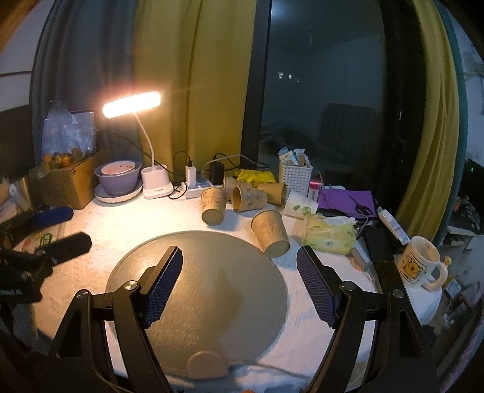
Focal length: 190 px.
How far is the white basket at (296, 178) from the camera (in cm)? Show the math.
True size: about 10.2 cm
Opposite edges: (278, 176), (310, 180)
Size in the image = sqrt((310 - 278)^2 + (180 - 176)^2) = 32 px
Distance from the camera = focal length * true size / size in the image = 190 * 10.2 / 32 = 60.6 cm
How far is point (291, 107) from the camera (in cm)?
64.7
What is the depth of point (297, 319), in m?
0.232
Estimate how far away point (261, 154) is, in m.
0.709
